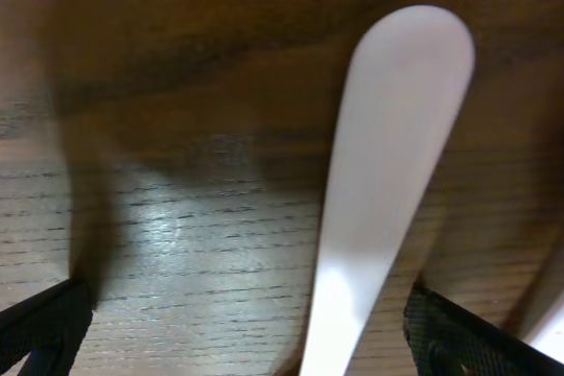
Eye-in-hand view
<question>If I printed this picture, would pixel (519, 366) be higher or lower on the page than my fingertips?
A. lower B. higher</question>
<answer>A. lower</answer>
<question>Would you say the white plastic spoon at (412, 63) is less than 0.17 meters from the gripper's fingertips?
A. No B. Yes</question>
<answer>B. Yes</answer>
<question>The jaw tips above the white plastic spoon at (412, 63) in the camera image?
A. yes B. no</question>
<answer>B. no</answer>
